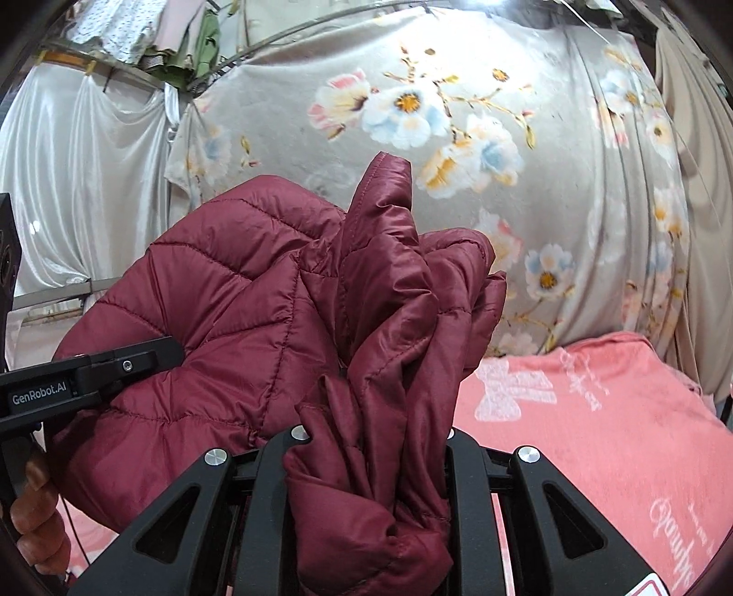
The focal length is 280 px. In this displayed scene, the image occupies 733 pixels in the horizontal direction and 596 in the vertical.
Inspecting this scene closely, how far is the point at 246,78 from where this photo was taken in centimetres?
62.6

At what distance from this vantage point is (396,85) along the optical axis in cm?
57.3

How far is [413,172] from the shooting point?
0.635m

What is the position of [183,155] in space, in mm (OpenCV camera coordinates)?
(-617, -507, 697)

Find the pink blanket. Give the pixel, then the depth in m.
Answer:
(596, 436), 0.371 m

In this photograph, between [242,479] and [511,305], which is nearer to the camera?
[242,479]

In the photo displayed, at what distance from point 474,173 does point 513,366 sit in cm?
52.9

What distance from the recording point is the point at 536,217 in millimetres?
630

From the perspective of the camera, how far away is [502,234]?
66.2 cm

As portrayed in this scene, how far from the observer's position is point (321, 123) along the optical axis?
2.063ft

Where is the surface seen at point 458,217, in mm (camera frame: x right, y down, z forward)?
(224, -224, 660)

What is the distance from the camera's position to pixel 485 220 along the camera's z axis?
0.657 m

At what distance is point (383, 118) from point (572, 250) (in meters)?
0.616

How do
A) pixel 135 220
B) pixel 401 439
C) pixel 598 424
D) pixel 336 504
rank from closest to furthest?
pixel 336 504 → pixel 401 439 → pixel 598 424 → pixel 135 220

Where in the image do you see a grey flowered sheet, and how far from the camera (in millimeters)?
(458, 138), 602 millimeters

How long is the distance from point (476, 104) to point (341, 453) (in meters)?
0.815

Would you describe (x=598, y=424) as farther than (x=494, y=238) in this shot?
No

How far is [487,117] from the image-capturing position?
0.576 m

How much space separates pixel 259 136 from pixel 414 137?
0.442 meters
